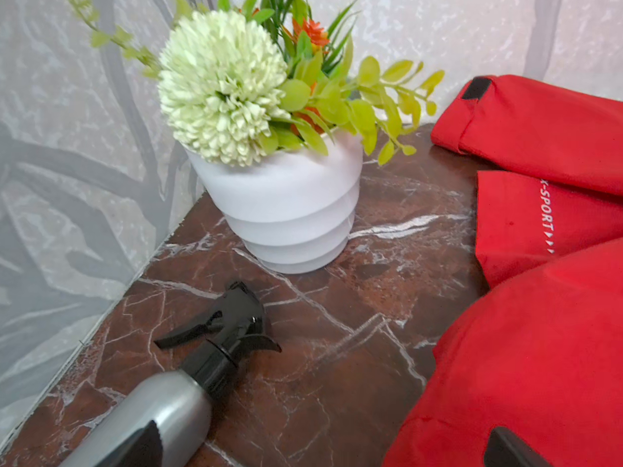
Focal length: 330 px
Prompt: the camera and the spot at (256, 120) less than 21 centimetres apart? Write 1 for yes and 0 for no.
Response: 1

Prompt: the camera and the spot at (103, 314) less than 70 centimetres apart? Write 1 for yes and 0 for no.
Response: 1

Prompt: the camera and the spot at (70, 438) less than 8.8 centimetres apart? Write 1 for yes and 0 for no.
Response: 0

